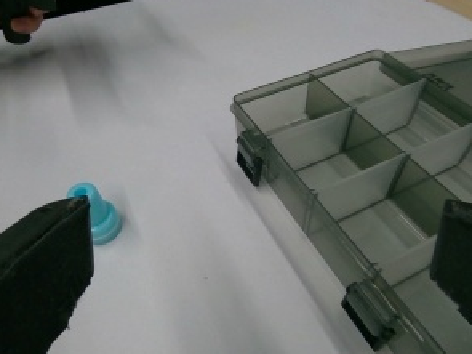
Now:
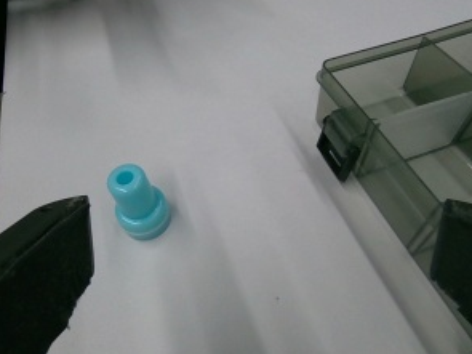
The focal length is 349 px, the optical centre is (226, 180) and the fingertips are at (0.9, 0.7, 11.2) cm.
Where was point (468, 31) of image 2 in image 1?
[344, 67]
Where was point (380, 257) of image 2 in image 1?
[285, 241]
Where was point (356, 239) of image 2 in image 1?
[267, 229]
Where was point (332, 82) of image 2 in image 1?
[240, 111]
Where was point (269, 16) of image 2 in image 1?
[202, 61]
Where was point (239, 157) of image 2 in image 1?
[176, 175]
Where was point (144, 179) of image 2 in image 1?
[97, 194]
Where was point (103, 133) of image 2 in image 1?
[64, 163]
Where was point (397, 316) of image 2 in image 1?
[297, 283]
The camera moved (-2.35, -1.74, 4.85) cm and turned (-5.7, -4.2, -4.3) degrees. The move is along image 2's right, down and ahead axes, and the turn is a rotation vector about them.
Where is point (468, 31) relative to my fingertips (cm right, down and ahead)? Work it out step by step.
Match in image 1: (344, 67)
Lens distortion: small
Corrected for the turn = (344, 67) rotated by (5.7, 4.2, 4.3) degrees = (389, 34)
Disparity in x = 389 - 468 = -79 px
Pixels from centre = 389 - 226 = 163 px
Depth = (focal length × move right - pixels from centre × move ahead) / disparity = (349 × (-2.35) - 163 × 4.85) / (-79) = (-820.15 - 790.55) / (-79) = -1610.7 / (-79) = 20.4 cm
Right of the camera ≈ 14.3 cm
Down from the camera ≈ -8.8 cm
From the fingertips = (right, down, depth) - fingertips = (14.3, -8.8, 20.4) - (0.9, 0.7, 11.2) = (13.4, -9.5, 9.2) cm
Is that point where the fingertips would close? no
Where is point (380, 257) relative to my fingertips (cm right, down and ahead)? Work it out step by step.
Match in image 1: (285, 241)
Lens distortion: small
Corrected for the turn = (285, 241) rotated by (5.7, 4.2, 4.3) degrees = (307, 212)
Disparity in x = 307 - 380 = -73 px
Pixels from centre = 307 - 226 = 81 px
Depth = (focal length × move right - pixels from centre × move ahead) / disparity = (349 × (-2.35) - 81 × 4.85) / (-73) = (-820.15 - 392.85) / (-73) = -1213 / (-73) = 16.6 cm
Right of the camera = (x - centre x) × depth / focal length = (380 - 226) × 16.6 / 349 = 7.3 cm
Down from the camera = (y - centre y) × depth / focal length = (257 - 180) × 16.6 / 349 = 3.7 cm
From the fingertips = (right, down, depth) - fingertips = (7.3, 3.7, 16.6) - (0.9, 0.7, 11.2) = (6.4, 3.0, 5.4) cm
Is that point where the fingertips would close? no
